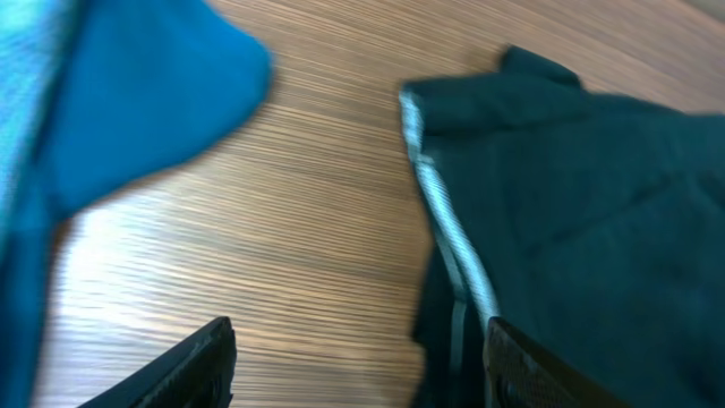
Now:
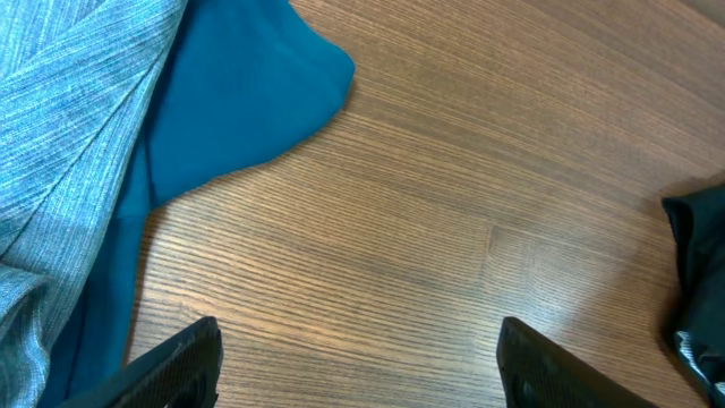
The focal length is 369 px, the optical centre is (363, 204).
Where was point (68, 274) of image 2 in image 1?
out of view
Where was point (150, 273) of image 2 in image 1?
[58, 289]
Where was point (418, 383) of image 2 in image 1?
[365, 378]
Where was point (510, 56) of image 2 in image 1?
[445, 35]
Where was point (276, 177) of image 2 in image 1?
[196, 177]
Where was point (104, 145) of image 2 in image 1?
out of view
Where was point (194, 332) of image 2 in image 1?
on the gripper
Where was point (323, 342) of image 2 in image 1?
[258, 344]
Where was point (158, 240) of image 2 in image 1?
[64, 253]
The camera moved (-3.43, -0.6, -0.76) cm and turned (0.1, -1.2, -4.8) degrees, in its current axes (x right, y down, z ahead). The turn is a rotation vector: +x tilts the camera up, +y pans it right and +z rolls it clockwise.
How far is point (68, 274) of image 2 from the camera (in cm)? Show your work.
Match in image 1: out of view, so can't triangulate
Depth by eye ≈ 14.6 cm
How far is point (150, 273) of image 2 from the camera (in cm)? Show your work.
Match in image 1: (58, 289)
Lens distortion: small
Without the rotation = (58, 289) rotated by (-0.1, 1.2, 4.8) degrees = (65, 263)
Disparity in x = 65 - 150 = -85 px
Pixels from centre = 65 - 363 = -298 px
Depth = (focal length * move right - pixels from centre * move ahead) / disparity = (369 * (-3.43) - (-298) * (-0.76)) / (-85) = (-1265.67 - 226.48) / (-85) = -1492.15 / (-85) = 17.6 cm
